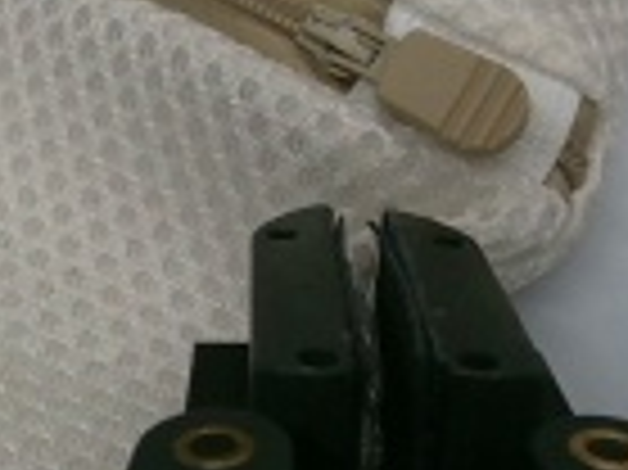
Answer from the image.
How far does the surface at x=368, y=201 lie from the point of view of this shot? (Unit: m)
approx. 0.120 m
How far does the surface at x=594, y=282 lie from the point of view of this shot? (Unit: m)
approx. 0.144 m
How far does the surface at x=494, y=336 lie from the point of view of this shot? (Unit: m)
approx. 0.080 m
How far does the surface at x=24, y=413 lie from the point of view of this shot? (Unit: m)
approx. 0.112 m
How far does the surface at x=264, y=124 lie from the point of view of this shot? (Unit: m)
approx. 0.121 m
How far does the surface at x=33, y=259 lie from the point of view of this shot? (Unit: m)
approx. 0.120 m
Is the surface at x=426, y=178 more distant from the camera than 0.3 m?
no
